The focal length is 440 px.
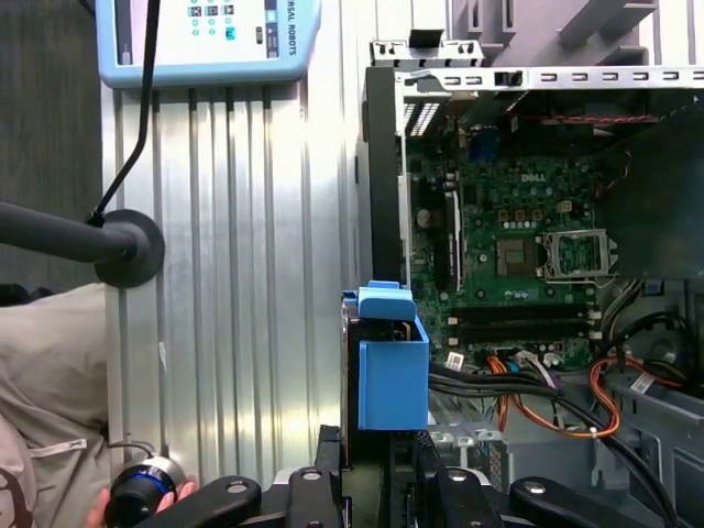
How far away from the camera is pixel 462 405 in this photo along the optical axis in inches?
15.90

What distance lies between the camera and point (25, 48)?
131.4 cm

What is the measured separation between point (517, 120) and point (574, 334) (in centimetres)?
23.7

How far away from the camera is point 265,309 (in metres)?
0.466

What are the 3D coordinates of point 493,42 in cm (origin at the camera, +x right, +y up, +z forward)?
(15.1, 24.3, 46.3)

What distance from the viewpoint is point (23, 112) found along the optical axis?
4.279 ft

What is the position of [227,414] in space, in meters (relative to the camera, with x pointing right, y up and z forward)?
(-0.134, -0.155, 0.464)

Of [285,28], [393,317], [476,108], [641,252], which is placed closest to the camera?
[393,317]

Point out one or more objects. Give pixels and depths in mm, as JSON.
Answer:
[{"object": "blue carrier", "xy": [393, 369], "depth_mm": 123}]

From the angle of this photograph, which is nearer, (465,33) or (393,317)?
(393,317)

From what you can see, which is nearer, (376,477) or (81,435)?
(376,477)

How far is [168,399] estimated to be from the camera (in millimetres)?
462

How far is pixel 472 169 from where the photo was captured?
45.9 cm

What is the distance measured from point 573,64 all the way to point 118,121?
502 millimetres

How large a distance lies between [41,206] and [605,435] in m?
1.523

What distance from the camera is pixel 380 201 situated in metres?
0.297

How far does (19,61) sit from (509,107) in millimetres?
1580

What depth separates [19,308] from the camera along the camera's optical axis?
2.226 feet
